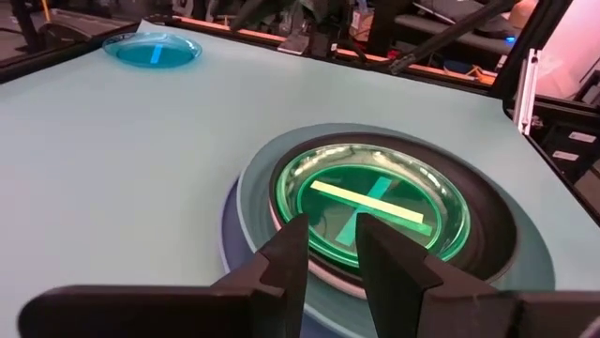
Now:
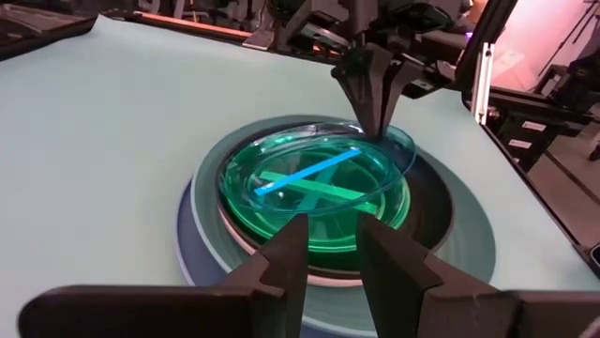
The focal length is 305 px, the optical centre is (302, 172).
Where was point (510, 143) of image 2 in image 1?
[554, 154]
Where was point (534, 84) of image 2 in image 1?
[575, 91]
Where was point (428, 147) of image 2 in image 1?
[471, 158]
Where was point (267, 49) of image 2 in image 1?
[302, 54]
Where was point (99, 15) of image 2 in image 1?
[142, 20]
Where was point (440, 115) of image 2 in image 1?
[481, 125]
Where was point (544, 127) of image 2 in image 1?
[593, 138]
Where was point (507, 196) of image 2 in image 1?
[559, 213]
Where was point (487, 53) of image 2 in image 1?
[533, 60]
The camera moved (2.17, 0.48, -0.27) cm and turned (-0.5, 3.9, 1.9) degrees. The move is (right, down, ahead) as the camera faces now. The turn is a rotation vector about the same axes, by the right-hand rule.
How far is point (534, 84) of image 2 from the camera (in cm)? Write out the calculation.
Match in image 1: (575, 91)
Lens distortion: small
With the camera's turn undone = (575, 91) rotated by (0.5, -3.9, -1.9) degrees = (538, 84)
Parallax in x = 538 - 534 = 4 px, too small to triangulate
Estimated depth: about 278.9 cm
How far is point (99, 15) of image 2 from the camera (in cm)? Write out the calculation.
Match in image 1: (142, 20)
Lens distortion: small
With the camera's turn undone = (142, 20) rotated by (0.5, -3.9, -1.9) degrees = (108, 16)
Parallax in x = 108 - 99 = 9 px, too small to triangulate
Estimated depth: about 60.7 cm
